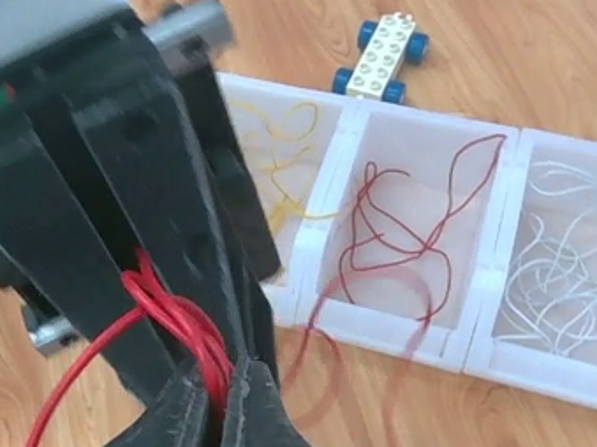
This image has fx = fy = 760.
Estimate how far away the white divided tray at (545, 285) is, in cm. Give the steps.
True size ≈ 18.5 cm
Opposite edges: (420, 362), (469, 120)
Size in the image = √((469 - 420)² + (362 - 120)²) = 247 px
Depth = focal length · true size / size in the image = 760 · 18.5 / 247 = 56.9 cm
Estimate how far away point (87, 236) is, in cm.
16.2
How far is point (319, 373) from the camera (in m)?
0.559
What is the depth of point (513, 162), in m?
0.541
